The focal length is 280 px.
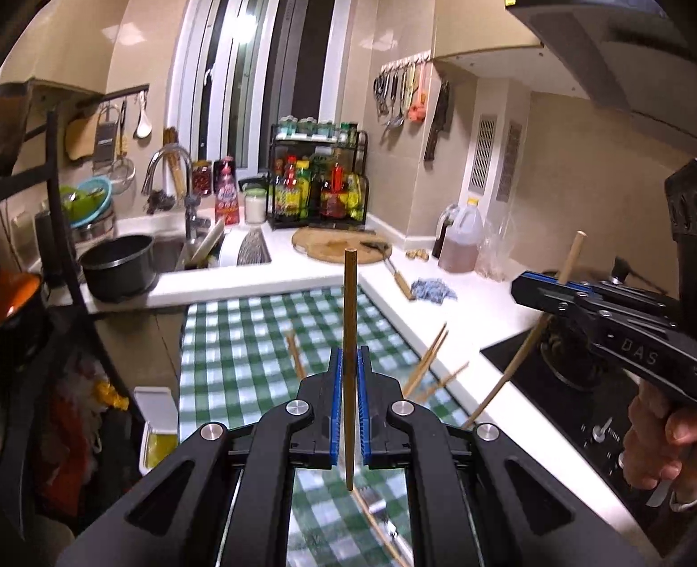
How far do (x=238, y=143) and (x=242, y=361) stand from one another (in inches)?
39.55

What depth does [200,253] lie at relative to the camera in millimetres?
795

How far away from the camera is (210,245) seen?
81.0cm

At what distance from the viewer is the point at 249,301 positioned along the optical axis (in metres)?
0.688

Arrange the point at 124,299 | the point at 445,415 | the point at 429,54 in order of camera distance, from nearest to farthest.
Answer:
the point at 445,415 → the point at 124,299 → the point at 429,54

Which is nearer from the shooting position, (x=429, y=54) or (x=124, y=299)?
(x=124, y=299)

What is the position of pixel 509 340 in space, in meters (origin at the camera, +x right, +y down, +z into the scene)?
(0.372, 0.132, 0.550)

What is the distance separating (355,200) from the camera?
1131mm

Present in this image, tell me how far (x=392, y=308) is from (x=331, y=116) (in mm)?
991

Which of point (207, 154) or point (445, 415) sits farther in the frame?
point (207, 154)

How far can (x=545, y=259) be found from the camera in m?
0.781

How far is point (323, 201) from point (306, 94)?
0.546 meters

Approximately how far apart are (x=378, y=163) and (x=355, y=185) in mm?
132

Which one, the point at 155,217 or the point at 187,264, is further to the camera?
the point at 155,217

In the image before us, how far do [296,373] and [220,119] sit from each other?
112.0cm

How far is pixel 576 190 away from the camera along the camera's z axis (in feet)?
2.047

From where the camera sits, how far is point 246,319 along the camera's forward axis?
0.624 metres

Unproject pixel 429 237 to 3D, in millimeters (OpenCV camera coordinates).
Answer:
(300, -169, 980)

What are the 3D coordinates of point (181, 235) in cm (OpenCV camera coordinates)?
(-67.3, -19.2, 95.5)

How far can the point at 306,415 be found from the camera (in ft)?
0.247

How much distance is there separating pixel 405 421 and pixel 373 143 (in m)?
1.171

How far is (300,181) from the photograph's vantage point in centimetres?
103.8

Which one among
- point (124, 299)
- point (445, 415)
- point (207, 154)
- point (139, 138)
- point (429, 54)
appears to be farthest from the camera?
point (207, 154)
